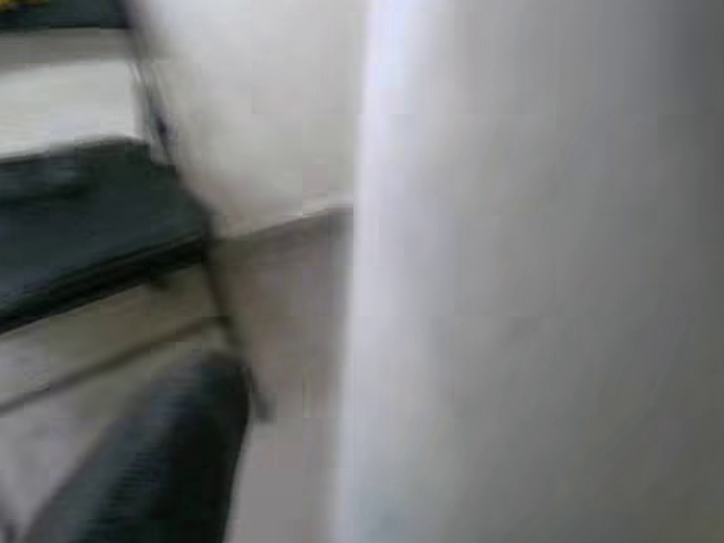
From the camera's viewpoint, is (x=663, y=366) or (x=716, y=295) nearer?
(x=663, y=366)

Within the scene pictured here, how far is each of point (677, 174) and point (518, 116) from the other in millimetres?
26

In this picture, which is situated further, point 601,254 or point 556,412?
point 601,254

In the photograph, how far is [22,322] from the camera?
2.607 feet

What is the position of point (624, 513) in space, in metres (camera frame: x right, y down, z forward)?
(0.020, 0.019, 0.049)

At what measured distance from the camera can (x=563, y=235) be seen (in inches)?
3.12

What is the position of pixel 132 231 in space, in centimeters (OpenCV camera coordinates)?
(-30.7, -5.3, 85.1)

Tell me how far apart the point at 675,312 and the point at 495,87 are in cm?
3.4

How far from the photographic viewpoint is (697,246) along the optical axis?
0.076 metres

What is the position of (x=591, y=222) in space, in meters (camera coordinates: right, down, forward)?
(0.027, -0.006, 0.073)

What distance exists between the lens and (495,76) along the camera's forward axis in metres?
0.071

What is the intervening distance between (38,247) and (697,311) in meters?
0.882

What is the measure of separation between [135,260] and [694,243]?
32.49 inches

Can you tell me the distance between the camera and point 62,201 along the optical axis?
86.4cm

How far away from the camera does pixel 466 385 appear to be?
0.065m

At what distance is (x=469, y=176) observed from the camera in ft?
0.272

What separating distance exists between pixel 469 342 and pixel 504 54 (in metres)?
0.030

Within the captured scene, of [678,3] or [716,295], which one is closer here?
[678,3]

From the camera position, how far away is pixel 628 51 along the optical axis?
0.186ft

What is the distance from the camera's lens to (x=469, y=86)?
0.079m

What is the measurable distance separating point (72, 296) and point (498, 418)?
2.776 feet
